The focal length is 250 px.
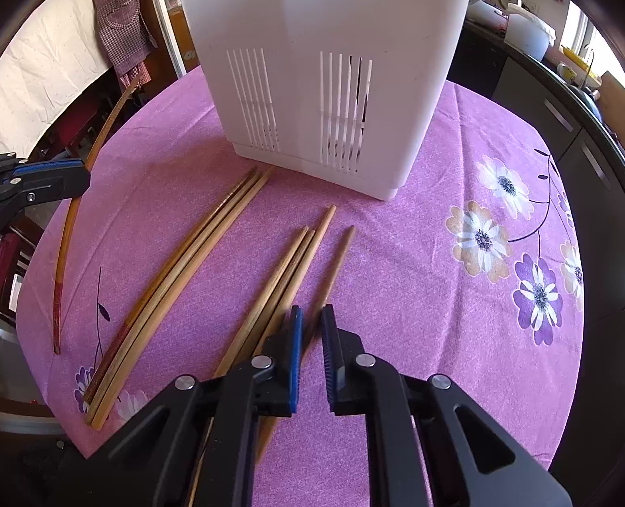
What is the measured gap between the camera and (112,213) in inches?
6.56

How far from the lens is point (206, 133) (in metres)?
0.20

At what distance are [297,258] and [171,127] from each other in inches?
8.67

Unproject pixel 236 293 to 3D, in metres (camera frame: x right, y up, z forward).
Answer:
(-0.043, -0.023, 0.136)

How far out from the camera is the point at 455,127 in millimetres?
204

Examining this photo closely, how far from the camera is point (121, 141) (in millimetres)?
218

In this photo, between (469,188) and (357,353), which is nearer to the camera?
(357,353)

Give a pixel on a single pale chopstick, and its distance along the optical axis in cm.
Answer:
(337, 264), 14.2 cm

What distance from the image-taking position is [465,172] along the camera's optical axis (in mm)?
175

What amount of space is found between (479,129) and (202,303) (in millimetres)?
321

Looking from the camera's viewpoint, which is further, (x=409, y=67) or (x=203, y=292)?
(x=203, y=292)

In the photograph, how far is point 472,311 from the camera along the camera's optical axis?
0.13 meters

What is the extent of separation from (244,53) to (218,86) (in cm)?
3.6

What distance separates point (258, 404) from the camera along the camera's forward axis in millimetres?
64

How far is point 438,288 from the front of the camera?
5.27 inches

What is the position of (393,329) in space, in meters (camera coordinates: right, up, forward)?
(0.044, -0.041, 0.125)

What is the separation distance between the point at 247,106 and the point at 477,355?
20.6 cm

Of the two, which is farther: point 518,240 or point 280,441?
point 518,240
